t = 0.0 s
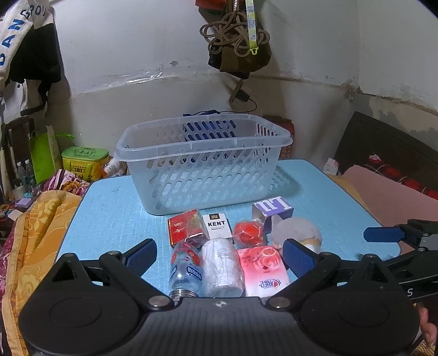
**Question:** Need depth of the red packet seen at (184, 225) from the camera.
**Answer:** 28.1 cm

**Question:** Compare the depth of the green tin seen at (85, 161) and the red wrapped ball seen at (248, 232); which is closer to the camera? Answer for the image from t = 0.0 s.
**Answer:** The red wrapped ball

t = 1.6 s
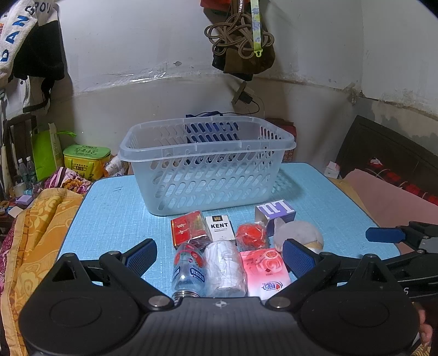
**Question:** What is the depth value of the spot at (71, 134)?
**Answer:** 89.6 cm

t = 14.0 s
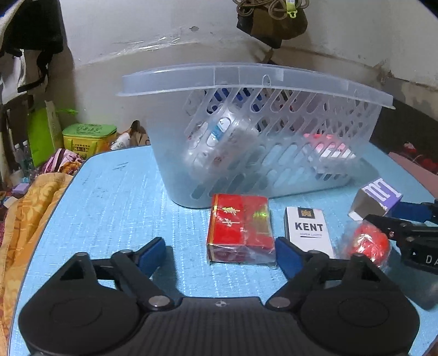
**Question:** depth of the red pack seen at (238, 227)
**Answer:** 14.6 cm

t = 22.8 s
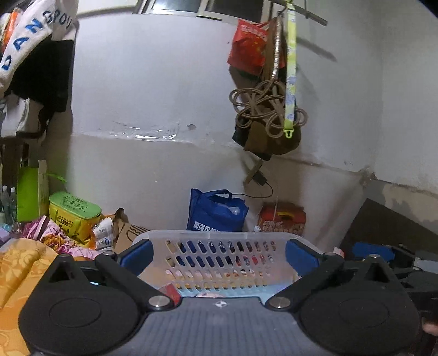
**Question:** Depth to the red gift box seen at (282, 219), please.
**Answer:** 103.3 cm

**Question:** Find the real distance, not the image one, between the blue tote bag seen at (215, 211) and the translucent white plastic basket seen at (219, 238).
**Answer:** 55.2 cm

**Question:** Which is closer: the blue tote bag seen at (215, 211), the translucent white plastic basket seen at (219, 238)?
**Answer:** The translucent white plastic basket

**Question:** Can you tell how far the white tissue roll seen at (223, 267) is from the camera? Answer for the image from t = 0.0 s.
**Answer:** 20.4 cm

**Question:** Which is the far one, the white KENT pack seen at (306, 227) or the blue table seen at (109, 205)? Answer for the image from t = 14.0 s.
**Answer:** The blue table

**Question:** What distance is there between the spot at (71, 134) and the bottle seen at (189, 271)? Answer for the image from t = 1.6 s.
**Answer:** 113.7 cm

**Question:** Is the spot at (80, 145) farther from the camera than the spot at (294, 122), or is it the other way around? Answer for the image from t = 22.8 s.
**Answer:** The spot at (80, 145)

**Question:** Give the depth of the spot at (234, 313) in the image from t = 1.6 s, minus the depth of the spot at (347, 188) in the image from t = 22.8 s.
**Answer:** -104.5 cm

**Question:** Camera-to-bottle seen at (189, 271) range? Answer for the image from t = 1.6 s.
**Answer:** 20.8 cm

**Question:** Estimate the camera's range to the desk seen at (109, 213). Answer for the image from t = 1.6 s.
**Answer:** 34.3 cm

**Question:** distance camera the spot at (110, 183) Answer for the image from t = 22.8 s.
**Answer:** 90.0 cm

